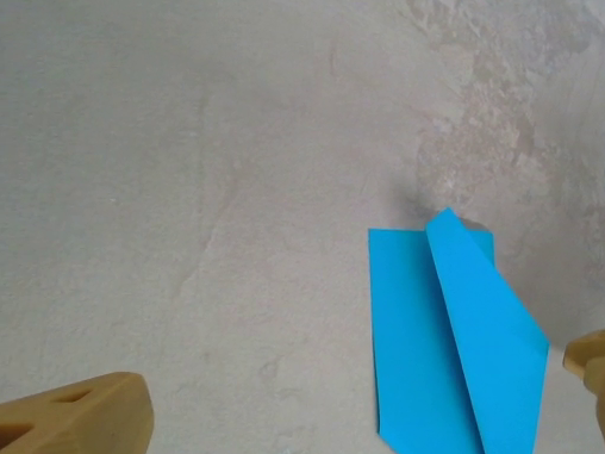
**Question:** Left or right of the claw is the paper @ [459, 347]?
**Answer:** It's right for the paper @ [459, 347].

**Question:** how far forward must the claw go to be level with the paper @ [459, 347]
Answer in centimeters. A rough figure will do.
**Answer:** Approx. 12 centimeters.

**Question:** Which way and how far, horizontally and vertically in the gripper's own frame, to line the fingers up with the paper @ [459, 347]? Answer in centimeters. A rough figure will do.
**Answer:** The gripper should go 5 centimeters to the right and 10 centimeters down.

